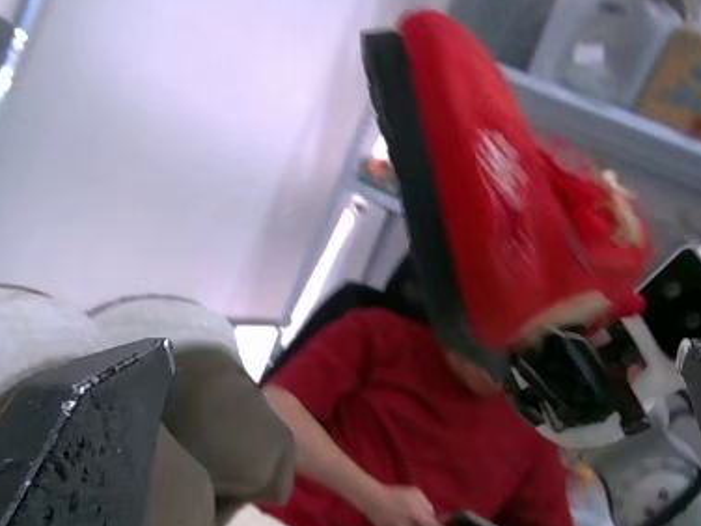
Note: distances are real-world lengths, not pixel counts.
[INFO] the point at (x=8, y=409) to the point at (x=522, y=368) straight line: 10 inches
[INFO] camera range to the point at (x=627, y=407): 13 inches
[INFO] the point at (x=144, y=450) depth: 4 inches
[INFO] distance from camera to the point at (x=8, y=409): 3 inches
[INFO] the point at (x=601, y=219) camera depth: 9 inches
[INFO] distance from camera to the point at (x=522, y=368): 12 inches
